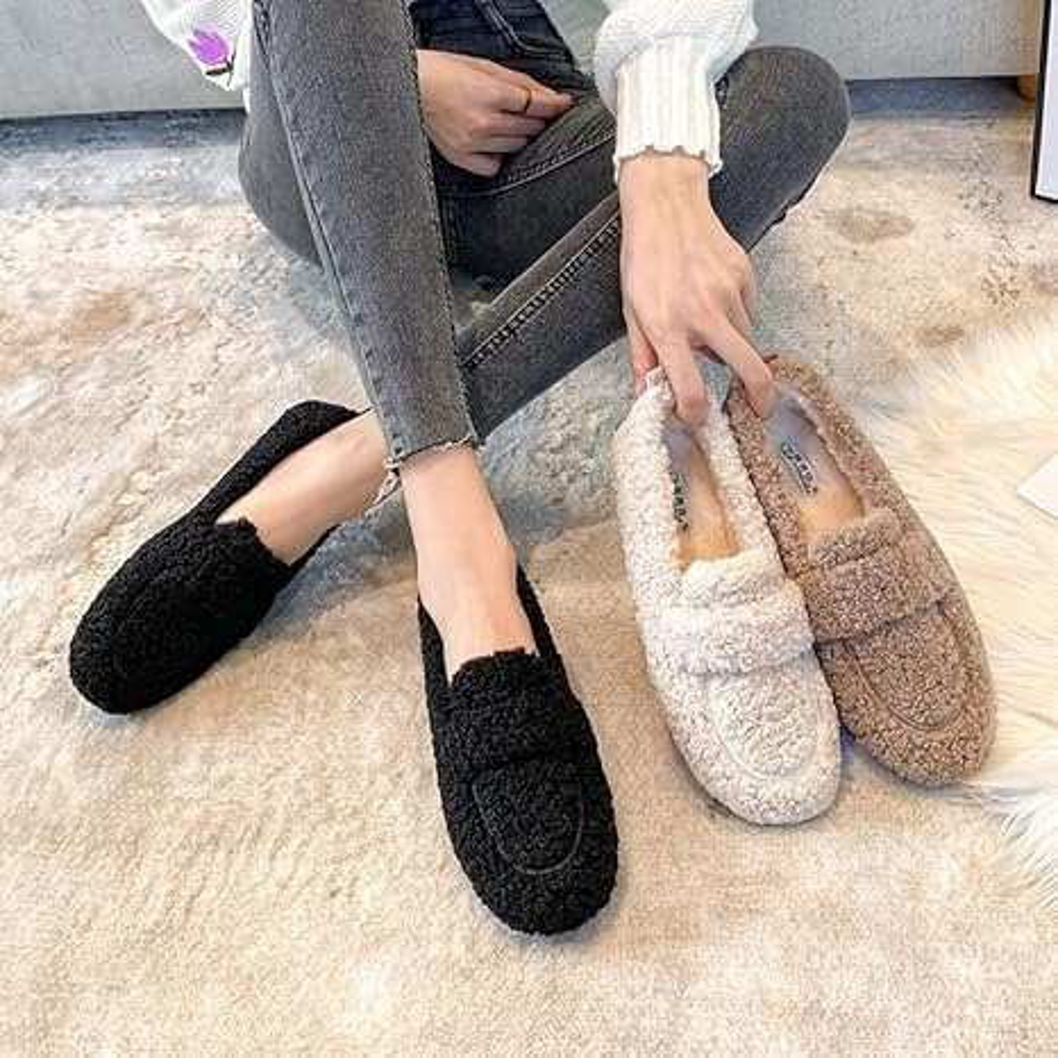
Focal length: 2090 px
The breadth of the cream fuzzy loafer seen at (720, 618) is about three inches.
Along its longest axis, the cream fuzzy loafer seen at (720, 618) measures ten inches.
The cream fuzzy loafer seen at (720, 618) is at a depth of forty-two inches.
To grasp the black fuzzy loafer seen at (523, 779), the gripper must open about three inches.
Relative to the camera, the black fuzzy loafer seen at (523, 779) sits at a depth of forty-two inches.
